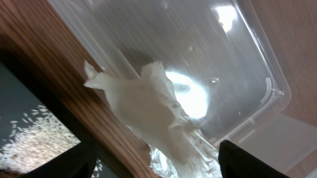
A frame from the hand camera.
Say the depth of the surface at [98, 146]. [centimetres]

About 22.0 centimetres.

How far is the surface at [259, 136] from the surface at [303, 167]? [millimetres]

About 125 millimetres.

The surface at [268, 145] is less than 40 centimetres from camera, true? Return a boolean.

True

